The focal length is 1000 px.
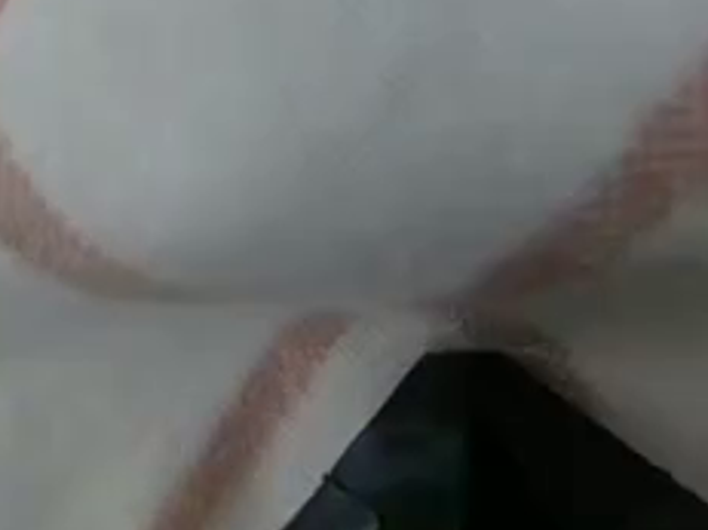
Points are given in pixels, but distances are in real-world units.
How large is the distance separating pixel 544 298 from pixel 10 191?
62mm

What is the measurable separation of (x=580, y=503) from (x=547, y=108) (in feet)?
0.137

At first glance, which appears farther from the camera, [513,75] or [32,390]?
[32,390]

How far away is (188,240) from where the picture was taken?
11.0 centimetres

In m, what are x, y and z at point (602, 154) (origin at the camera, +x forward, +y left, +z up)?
(0.097, -0.025, 0.011)

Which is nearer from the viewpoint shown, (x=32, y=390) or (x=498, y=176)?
(x=498, y=176)

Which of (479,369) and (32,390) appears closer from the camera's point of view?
(479,369)

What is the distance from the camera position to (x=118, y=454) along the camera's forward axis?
120mm

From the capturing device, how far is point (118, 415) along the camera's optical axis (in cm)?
11.9

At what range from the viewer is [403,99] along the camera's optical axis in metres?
0.101

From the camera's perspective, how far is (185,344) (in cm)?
11.6

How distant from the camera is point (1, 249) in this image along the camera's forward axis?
0.384 feet

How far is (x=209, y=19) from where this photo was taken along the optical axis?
10.6 centimetres

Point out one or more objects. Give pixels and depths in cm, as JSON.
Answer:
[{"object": "towel", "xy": [449, 320], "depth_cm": 10.9}, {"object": "checked cloth", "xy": [314, 19], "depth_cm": 10.3}]

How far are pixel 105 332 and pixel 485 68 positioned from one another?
54 millimetres

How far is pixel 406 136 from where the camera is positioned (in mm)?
101

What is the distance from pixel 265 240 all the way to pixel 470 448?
0.110 feet

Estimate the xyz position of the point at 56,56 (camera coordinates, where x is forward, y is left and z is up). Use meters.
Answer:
(0.113, 0.034, 0.024)
